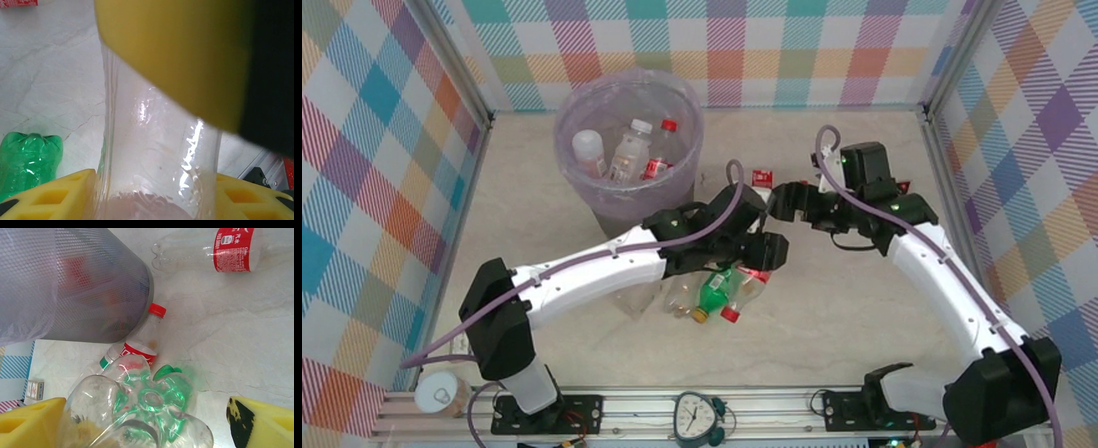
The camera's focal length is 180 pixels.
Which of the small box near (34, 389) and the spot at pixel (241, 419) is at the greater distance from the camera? small box near (34, 389)
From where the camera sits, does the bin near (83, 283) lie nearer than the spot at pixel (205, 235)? Yep.
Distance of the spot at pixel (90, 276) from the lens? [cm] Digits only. 26
